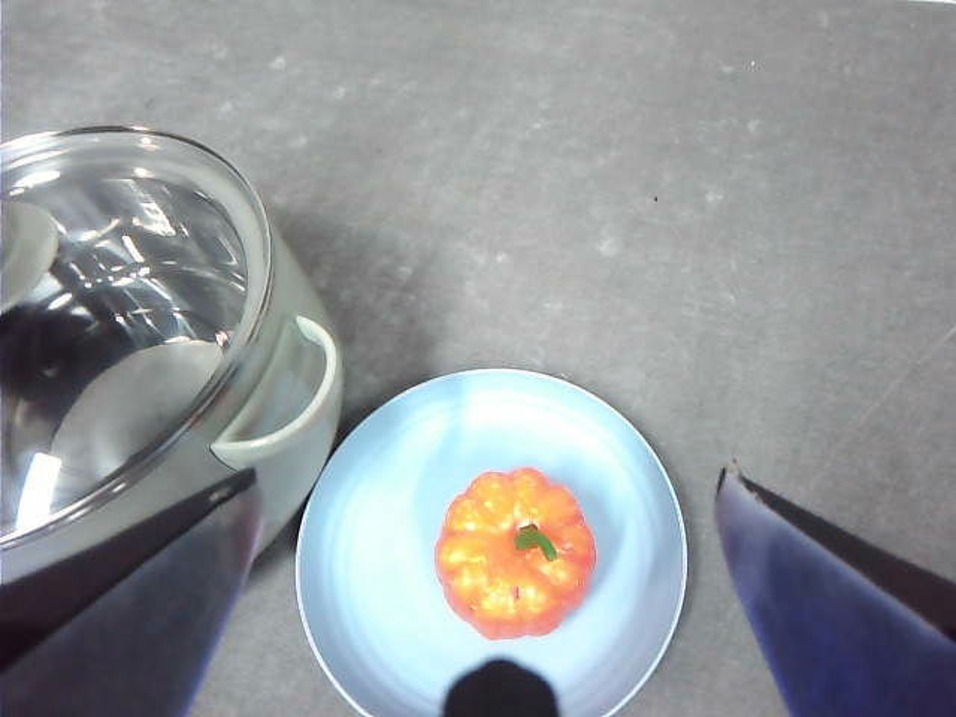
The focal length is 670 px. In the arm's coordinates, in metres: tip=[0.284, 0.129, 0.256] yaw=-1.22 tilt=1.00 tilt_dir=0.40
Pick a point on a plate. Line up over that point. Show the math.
Plate: at (390, 643)
Where the gripper would land: (514, 700)
Error right in the image ≈ -0.063 m
Error up in the image ≈ 0.026 m
Image right, in the arm's axes = (cos(yaw), sin(yaw)) = (cos(-1.22), sin(-1.22)) = (0.344, -0.939)
Image up, in the arm's axes = (-sin(yaw), cos(yaw)) = (0.939, 0.344)
Move = error right × image right + error up × image up = -0.063 × (0.344, -0.939) + 0.026 × (0.939, 0.344) = (0.003, 0.068) m
New position = tip + move = (0.284, 0.129) + (0.003, 0.068) = (0.287, 0.197) m
Distance to move = √(0.003² + 0.068²) = 0.068 m
Already lined up (within 0.02 m)? 0.068 ≥ 0.02, so no
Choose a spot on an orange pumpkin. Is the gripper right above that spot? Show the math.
Orange pumpkin: at (516, 553)
Where the gripper would land: (514, 700)
Error right in the image ≈ 0.002 m
Error up in the image ≈ 0.052 m
Image right, in the arm's axes = (cos(yaw), sin(yaw)) = (cos(-1.22), sin(-1.22)) = (0.344, -0.939)
Image up, in the arm's axes = (-sin(yaw), cos(yaw)) = (0.939, 0.344)
Move = error right × image right + error up × image up = 0.002 × (0.344, -0.939) + 0.052 × (0.939, 0.344) = (0.050, 0.016) m
New position = tip + move = (0.284, 0.129) + (0.050, 0.016) = (0.334, 0.145) m
Distance to move = √(0.050² + 0.016²) = 0.052 m
Lined up (within 0.02 m)? 0.052 ≥ 0.02, so no
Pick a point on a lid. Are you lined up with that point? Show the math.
Lid: at (135, 239)
Where the gripper would land: (514, 700)
Error right in the image ≈ -0.209 m
Error up in the image ≈ 0.218 m
Image right, in the arm's axes = (cos(yaw), sin(yaw)) = (cos(-1.22), sin(-1.22)) = (0.344, -0.939)
Image up, in the arm's axes = (-sin(yaw), cos(yaw)) = (0.939, 0.344)
Move = error right × image right + error up × image up = -0.209 × (0.344, -0.939) + 0.218 × (0.939, 0.344) = (0.133, 0.271) m
New position = tip + move = (0.284, 0.129) + (0.133, 0.271) = (0.417, 0.400) m
Distance to move = √(0.133² + 0.271²) = 0.302 m
Lined up (within 0.02 m)? 0.302 ≥ 0.02, so no
